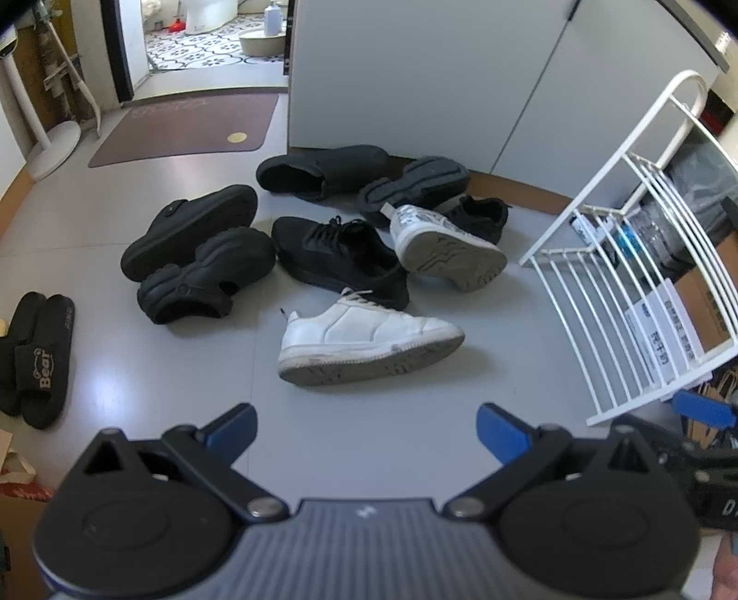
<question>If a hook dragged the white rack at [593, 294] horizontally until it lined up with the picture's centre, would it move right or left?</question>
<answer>Left</answer>
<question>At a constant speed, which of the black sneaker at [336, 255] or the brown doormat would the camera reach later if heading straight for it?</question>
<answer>The brown doormat</answer>
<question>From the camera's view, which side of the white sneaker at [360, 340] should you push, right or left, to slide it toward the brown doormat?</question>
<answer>Right</answer>
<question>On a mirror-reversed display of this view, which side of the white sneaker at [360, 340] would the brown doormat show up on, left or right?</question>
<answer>Right</answer>
